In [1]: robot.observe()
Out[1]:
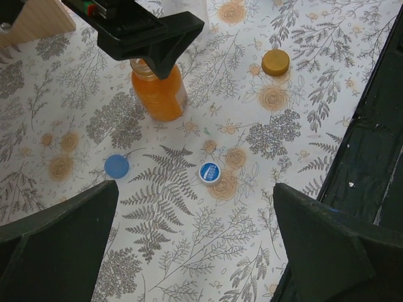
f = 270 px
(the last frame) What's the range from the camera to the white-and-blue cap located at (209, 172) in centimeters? Roughly 35cm from the viewpoint.
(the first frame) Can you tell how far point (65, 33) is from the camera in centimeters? About 47cm from the camera.
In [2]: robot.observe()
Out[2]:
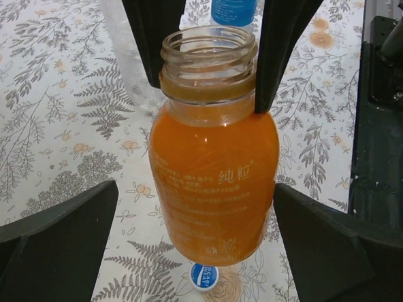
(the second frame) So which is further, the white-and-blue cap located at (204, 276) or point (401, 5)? Point (401, 5) is deeper.
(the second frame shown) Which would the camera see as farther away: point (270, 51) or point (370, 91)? Point (370, 91) is further.
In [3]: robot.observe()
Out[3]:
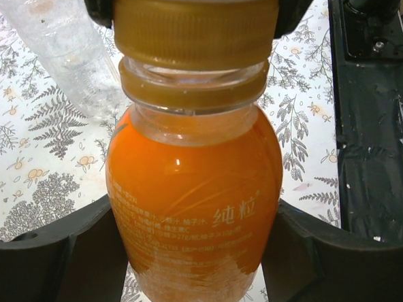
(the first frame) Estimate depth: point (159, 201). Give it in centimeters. Looks like 36cm.
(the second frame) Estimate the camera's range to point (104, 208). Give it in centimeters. That's 13cm.
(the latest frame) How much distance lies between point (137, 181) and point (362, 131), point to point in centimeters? approx 29cm
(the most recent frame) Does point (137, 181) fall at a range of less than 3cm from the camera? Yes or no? No.
